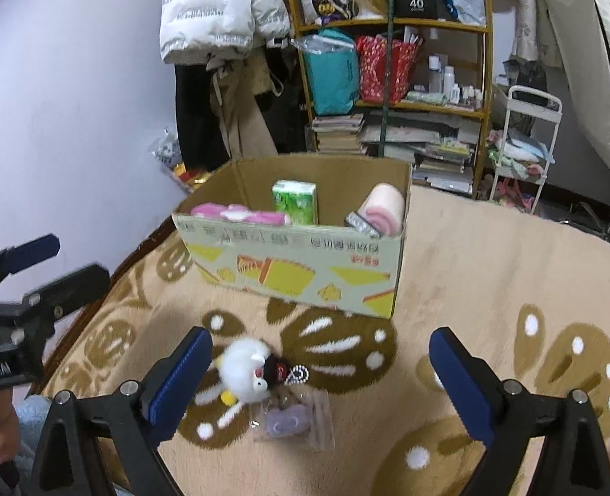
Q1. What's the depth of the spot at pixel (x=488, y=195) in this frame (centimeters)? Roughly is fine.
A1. About 90 centimeters.

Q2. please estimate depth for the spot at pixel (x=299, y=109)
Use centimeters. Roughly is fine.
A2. The camera is 106 centimeters from the spot at pixel (x=299, y=109).

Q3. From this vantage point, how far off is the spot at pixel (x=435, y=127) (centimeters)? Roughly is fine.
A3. 90 centimeters or so.

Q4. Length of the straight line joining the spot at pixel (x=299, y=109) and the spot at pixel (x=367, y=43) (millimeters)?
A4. Estimated: 420 millimeters.

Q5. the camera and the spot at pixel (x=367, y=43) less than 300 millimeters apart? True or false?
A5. False.

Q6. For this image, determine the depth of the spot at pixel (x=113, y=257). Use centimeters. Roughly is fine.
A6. It's 98 centimeters away.

